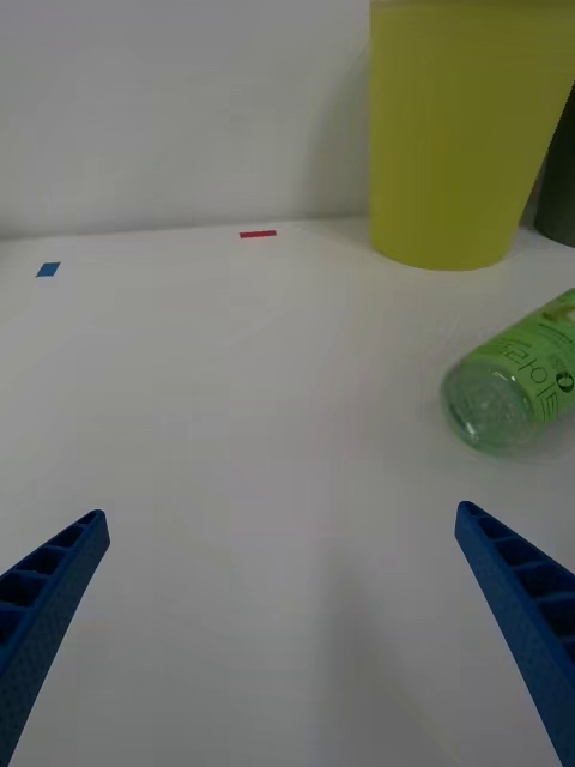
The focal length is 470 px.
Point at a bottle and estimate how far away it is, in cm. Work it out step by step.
Location: (515, 390)
Endpoints: (499, 333), (554, 421)
Size in the image = √((554 − 499)² + (421 − 333)²) = 104 px
Real size ≈ 6.2 cm
Distance = focal length × real size / size in the image = 470 × 6.2 / 104 = 28.0 cm
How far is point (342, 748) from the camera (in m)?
0.178
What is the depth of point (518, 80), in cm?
37.9
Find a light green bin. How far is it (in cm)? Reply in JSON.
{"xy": [462, 132], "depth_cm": 41.1}
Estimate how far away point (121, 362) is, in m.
0.378
